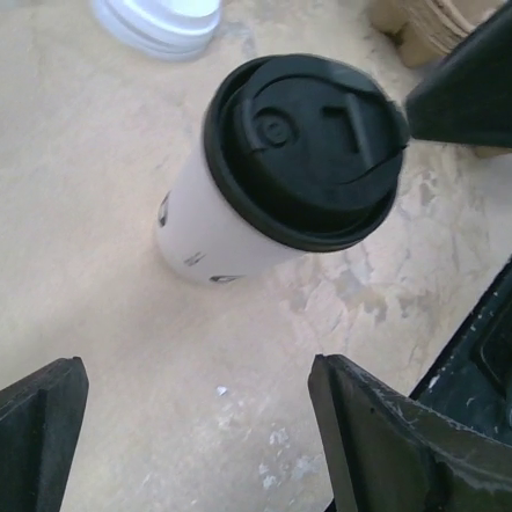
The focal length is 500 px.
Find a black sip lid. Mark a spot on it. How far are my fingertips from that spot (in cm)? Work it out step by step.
Where the fingertips would meet: at (201, 367), depth: about 14.8 cm
Black sip lid: at (307, 128), depth: about 19.4 cm
Ahead = object depth - fingertip depth = 19.4 - 14.8 = 4.6 cm
Right of the fingertips: about 3.9 cm
Down from the fingertips: about -8.5 cm
Total distance = sqrt(ahead^2 + right^2 + down^2) = sqrt(4.6^2 + 3.9^2 + (-8.5)^2) = 10.4 cm
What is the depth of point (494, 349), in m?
0.387
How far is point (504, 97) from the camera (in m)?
0.111
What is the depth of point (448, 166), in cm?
43.7
